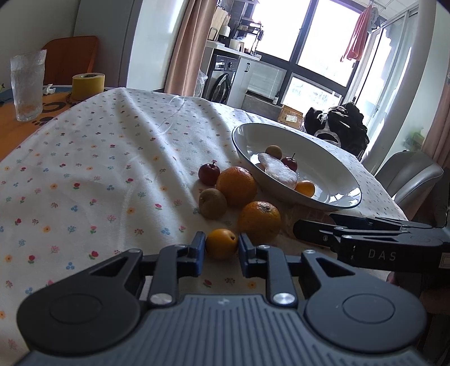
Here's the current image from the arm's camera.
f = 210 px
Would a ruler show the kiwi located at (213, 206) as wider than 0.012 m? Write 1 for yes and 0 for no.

1

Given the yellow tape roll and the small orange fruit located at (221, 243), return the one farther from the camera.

yellow tape roll

